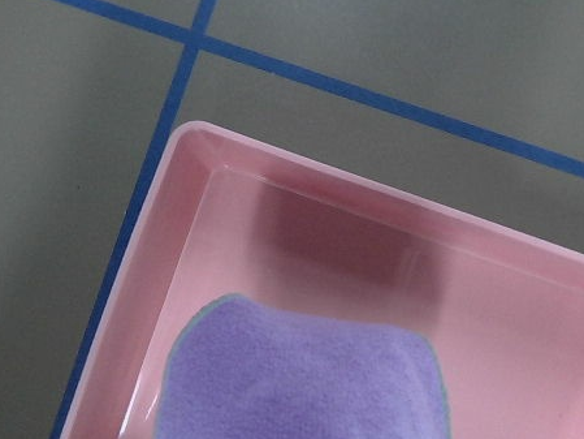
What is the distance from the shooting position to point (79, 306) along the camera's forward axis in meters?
0.40

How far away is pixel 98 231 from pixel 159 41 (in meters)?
0.13

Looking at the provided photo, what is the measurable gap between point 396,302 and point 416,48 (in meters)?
0.17

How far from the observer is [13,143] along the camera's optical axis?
398mm

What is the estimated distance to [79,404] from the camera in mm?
293

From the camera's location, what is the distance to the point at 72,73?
400mm

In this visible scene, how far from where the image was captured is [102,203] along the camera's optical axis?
1.305ft

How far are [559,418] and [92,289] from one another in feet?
1.05

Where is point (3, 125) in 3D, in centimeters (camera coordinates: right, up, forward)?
(-19.0, 6.2, 39.8)

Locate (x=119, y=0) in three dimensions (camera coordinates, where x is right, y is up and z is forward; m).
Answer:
(-0.115, 0.145, 0.401)

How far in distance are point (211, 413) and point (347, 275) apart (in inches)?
7.70

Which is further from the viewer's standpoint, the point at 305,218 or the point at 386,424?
the point at 305,218

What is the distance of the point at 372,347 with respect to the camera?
0.731ft

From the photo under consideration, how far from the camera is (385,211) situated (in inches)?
14.70

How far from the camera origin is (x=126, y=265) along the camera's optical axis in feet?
0.96

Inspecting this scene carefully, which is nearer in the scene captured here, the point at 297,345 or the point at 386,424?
the point at 386,424

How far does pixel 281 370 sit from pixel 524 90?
0.936 ft

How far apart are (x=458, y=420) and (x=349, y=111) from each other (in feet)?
0.71

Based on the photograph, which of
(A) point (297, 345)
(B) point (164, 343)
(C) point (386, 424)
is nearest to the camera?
(C) point (386, 424)

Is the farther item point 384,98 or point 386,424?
point 384,98

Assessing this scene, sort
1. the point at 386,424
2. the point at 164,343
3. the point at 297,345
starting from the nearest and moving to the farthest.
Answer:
the point at 386,424 → the point at 297,345 → the point at 164,343

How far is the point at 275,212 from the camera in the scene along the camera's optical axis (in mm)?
394

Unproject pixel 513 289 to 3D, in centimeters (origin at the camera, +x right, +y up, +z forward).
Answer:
(14.6, -4.7, 39.7)
